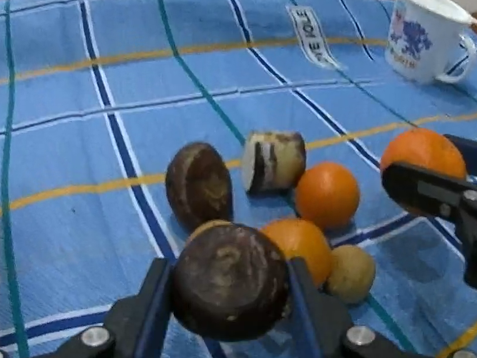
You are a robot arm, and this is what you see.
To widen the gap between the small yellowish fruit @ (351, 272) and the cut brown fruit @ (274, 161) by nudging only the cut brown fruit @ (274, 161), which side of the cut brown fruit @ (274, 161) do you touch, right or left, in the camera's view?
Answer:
right
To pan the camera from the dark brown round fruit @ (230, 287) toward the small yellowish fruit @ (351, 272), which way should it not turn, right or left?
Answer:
left
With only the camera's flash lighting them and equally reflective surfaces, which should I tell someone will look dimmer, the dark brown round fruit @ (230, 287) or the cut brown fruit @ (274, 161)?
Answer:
the cut brown fruit
